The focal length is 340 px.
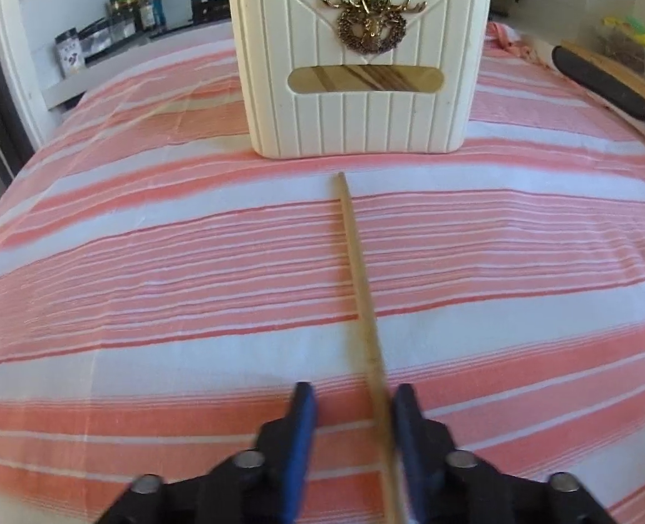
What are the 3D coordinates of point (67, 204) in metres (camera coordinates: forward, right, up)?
(0.227, -0.213, 0.056)

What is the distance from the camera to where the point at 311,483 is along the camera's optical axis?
0.10 metres

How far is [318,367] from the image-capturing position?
0.13 metres

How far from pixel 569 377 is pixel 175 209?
231mm

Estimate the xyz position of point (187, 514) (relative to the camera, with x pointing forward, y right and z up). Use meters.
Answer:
(0.060, -0.034, -0.057)

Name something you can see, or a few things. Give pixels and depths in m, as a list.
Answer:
- striped tablecloth (132, 285): 0.163 m
- white ribbed utensil holder (360, 106): 0.201 m
- long wooden chopstick (366, 302): 0.146 m

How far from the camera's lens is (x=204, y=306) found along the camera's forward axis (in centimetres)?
15.1

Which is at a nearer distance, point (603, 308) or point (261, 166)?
point (603, 308)

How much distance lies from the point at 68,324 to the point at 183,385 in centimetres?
9.0

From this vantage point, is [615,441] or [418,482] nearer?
[418,482]

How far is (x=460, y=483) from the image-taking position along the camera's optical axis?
61mm

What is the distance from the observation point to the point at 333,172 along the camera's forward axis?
21.3cm

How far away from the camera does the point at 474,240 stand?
0.555ft

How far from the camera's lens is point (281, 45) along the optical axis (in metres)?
0.17

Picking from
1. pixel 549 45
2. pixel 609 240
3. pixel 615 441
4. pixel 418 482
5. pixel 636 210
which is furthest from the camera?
pixel 549 45

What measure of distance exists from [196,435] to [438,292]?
118mm

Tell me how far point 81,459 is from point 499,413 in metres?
0.17

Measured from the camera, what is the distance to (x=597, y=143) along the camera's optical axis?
259mm
